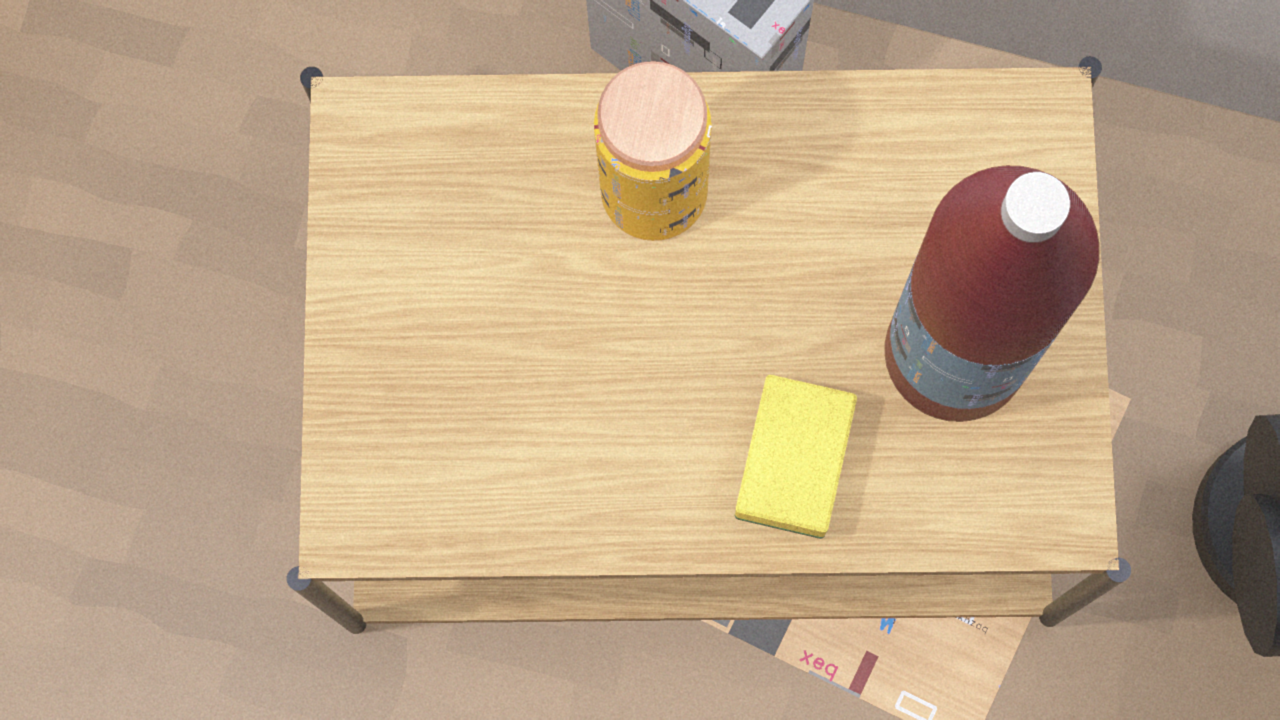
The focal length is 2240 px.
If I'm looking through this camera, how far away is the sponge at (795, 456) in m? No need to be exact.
1.3 m.

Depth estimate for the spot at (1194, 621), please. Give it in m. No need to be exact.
1.6 m.

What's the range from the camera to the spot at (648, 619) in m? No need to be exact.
1.6 m.

